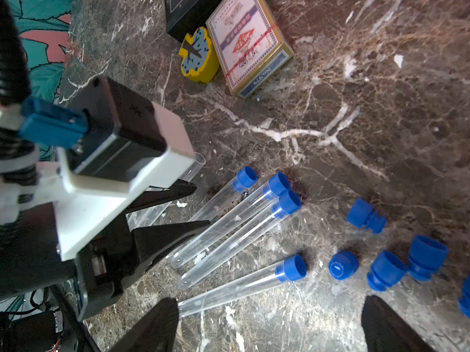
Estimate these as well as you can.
pointing line of jaws within 4.4cm of the test tubes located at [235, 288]
Reply YES or NO. -> NO.
Determine if the card box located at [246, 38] is positioned left of the end effector. Reply YES or NO. -> YES.
how far till the fingertips are even with the card box
Use a full sentence. -> Ignoring sideways offset, the card box is ahead of the fingertips along the tool axis by 16.1cm.
